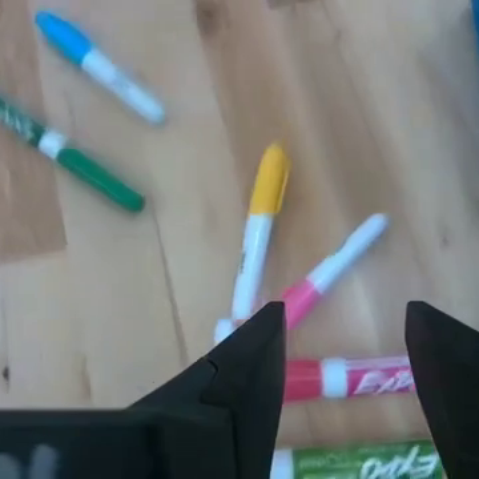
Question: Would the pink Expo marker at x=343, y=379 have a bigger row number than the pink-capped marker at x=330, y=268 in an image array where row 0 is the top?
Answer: yes

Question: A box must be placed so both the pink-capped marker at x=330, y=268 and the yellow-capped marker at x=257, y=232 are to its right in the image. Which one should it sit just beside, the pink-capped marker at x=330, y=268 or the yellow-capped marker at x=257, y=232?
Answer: the yellow-capped marker

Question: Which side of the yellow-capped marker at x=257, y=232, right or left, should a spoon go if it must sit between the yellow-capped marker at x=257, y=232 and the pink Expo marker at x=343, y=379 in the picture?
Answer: right

